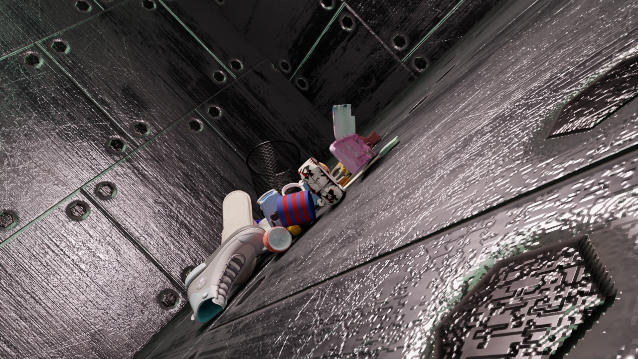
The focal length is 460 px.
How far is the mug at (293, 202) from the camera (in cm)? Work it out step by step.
Opposite edges: (296, 183), (296, 225)
Real size across the line of sight ≈ 9.9 cm
Apparent size = 225 − 183 = 42 px
Depth = focal length × real size / apparent size = 460 × 9.9 / 42 = 108.4 cm
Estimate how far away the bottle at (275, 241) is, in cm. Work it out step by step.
Opposite edges: (262, 239), (292, 239)
Real size across the line of sight ≈ 7.1 cm
Apparent size = 292 − 262 = 30 px
Depth = focal length × real size / apparent size = 460 × 7.1 / 30 = 108.9 cm
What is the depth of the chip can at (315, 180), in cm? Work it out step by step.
Opposite edges: (299, 167), (327, 202)
Real size across the line of sight ≈ 13.0 cm
Apparent size = √((327 − 299)² + (202 − 167)²) = 45 px
Depth = focal length × real size / apparent size = 460 × 13.0 / 45 = 132.9 cm
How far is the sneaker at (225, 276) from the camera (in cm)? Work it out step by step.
Opposite edges: (189, 302), (264, 231)
Real size across the line of sight ≈ 25.3 cm
Apparent size = √((264 − 189)² + (302 − 231)²) = 103 px
Depth = focal length × real size / apparent size = 460 × 25.3 / 103 = 113.0 cm
